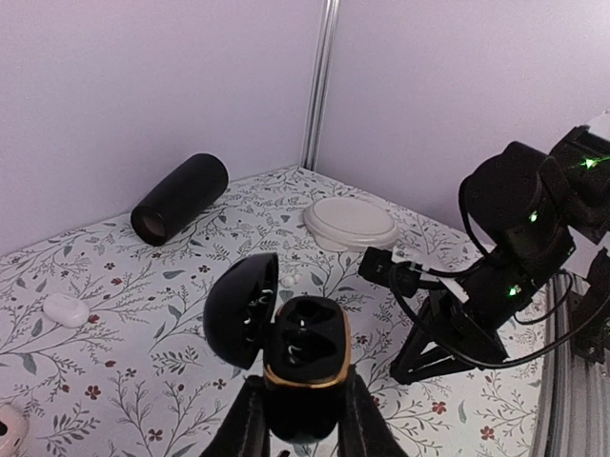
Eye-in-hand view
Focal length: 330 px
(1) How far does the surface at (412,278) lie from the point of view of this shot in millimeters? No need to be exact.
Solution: 252 mm
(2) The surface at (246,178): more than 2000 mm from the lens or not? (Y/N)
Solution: N
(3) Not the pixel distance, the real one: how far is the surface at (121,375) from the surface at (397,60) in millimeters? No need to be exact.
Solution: 806 mm
